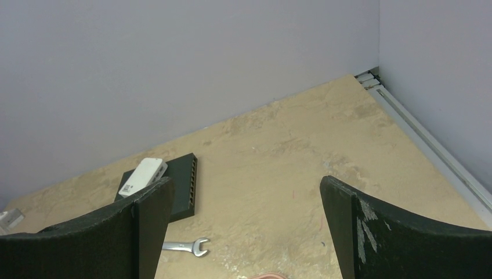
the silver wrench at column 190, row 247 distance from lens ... 44.9 centimeters
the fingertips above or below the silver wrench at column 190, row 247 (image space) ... above
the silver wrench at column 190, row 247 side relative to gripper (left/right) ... left
